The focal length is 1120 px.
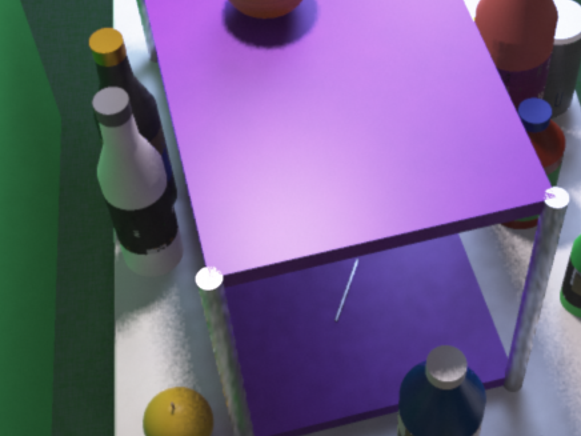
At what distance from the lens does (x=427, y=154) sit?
2.652ft

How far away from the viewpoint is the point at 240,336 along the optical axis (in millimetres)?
1043

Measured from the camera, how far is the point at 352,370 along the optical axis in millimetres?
1016

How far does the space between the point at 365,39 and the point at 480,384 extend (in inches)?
11.20

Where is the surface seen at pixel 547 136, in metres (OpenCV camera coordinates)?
(0.236, -0.075, 1.024)

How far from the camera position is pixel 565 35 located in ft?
3.587

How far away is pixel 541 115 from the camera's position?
1011 mm

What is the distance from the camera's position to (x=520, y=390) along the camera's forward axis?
1.014 m

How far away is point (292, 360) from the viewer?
1.025 metres

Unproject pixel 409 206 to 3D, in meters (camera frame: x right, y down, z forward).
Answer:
(0.084, -0.008, 0.783)

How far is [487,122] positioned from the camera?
822mm

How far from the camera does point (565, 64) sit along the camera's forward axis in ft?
3.668

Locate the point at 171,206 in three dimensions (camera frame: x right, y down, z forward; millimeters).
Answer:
(-112, -11, 1050)
